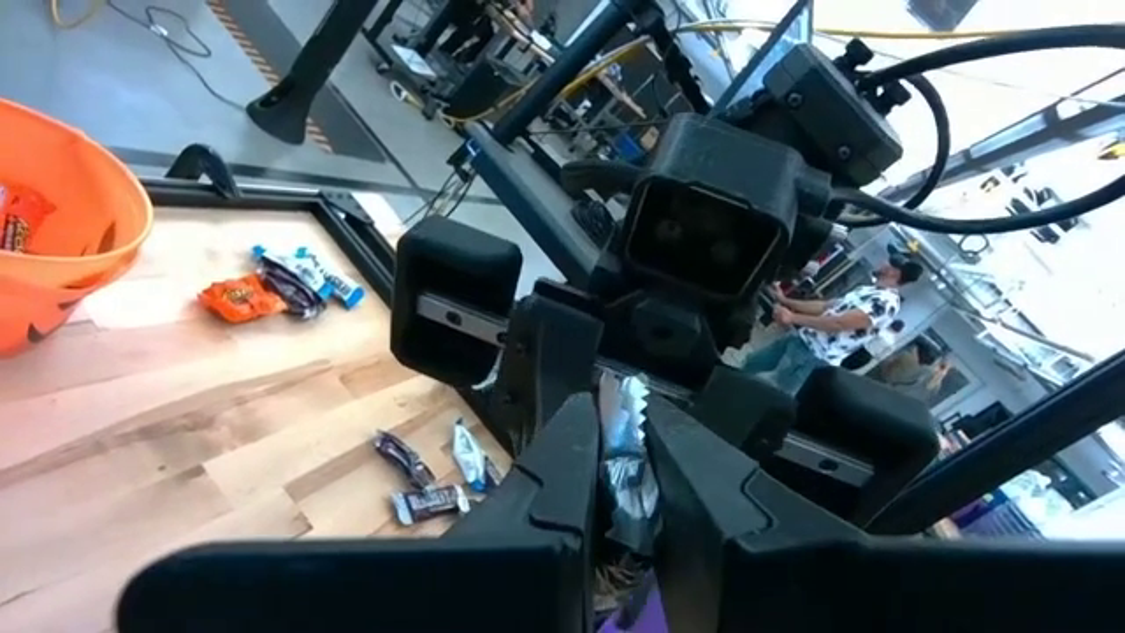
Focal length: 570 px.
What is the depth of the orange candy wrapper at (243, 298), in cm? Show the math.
Physical size ≈ 6.3 cm
Edge pixels: (207, 308), (272, 291)
Size in pixels = √((272 − 207)² + (308 − 291)²) = 67 px
Distance = focal length × physical size / size in pixels = 570 × 6.3 / 67 = 53.6 cm
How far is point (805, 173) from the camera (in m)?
0.182
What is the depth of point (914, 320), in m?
3.906
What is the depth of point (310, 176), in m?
2.552
